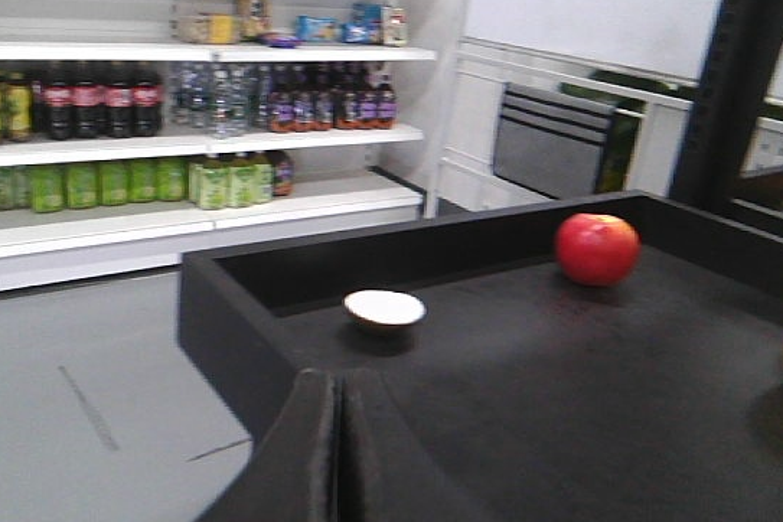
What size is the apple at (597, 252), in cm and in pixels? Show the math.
True size ≈ 9.0 cm
Edge pixels: (597, 214), (597, 286)
Apparent size = 286 - 214 = 72 px
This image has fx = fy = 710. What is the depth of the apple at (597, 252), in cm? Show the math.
Depth = focal length · true size / apparent size = 710 · 9.0 / 72 = 88.8 cm
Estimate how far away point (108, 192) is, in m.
2.543
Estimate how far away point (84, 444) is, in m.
1.625
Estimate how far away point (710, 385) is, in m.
0.699
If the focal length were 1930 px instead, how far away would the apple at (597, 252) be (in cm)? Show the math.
Depth = focal length · true size / apparent size = 1930 · 9.0 / 72 = 241.2 cm
